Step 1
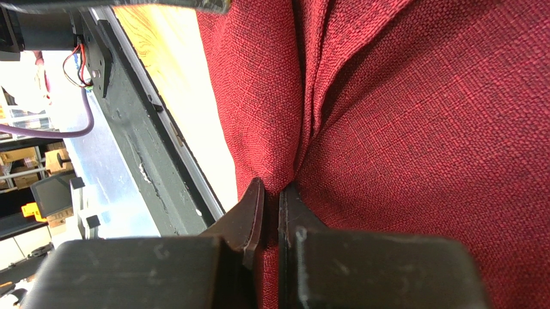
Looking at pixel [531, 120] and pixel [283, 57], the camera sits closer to pixel [531, 120].
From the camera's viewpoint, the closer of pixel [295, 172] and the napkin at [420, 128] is the napkin at [420, 128].
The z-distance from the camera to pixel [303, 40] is 11.4 cm.
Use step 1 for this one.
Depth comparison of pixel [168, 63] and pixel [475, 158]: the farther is pixel [168, 63].
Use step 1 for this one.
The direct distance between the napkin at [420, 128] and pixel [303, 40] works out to 5.7 cm.
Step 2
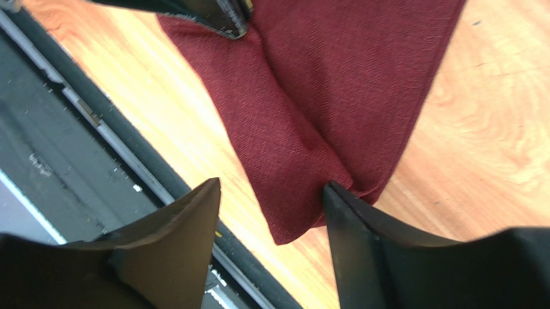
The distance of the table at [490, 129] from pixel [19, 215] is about 41.5 cm.
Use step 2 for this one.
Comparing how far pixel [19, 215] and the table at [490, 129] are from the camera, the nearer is the table at [490, 129].
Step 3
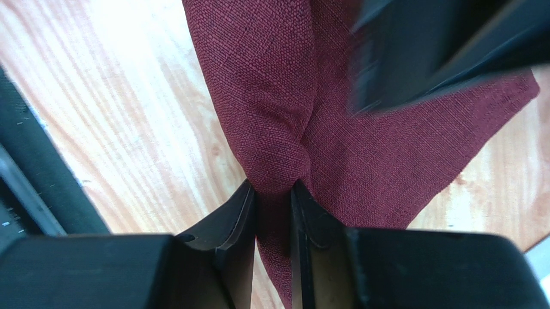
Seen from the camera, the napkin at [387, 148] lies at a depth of 15.7 cm.
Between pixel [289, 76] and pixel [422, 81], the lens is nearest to pixel [422, 81].
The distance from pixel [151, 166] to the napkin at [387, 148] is 13.1 cm.
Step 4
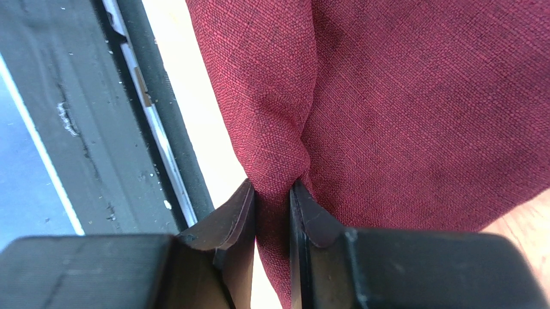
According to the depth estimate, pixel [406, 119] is 12.4 cm from the camera.
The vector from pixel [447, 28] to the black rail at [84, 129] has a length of 24.3 cm.
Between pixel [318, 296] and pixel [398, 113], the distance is 9.3 cm.
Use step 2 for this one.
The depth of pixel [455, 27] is 13.7 cm.
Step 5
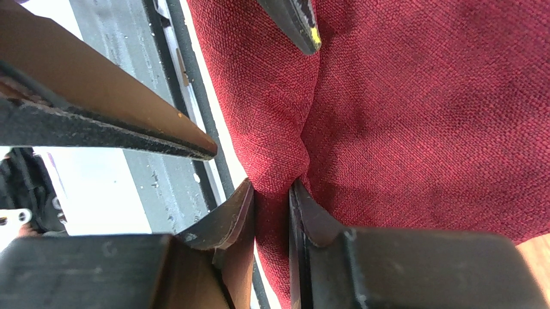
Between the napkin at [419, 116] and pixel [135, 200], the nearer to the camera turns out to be the napkin at [419, 116].
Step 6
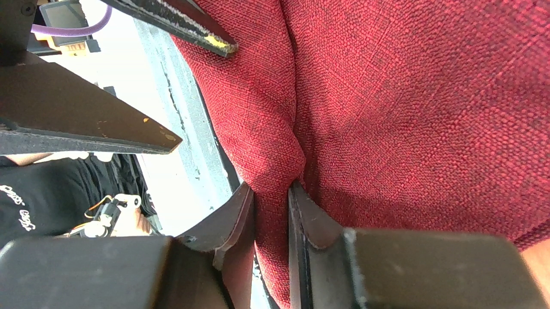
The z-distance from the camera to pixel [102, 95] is 12.6 cm.
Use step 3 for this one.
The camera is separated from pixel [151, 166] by 14.8 cm.
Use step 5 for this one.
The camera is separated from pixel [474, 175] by 10.5 cm.
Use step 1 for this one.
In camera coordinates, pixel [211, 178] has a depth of 21.9 cm.
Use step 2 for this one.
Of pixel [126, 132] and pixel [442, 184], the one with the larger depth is pixel [126, 132].
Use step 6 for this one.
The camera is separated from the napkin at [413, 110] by 8.7 cm.
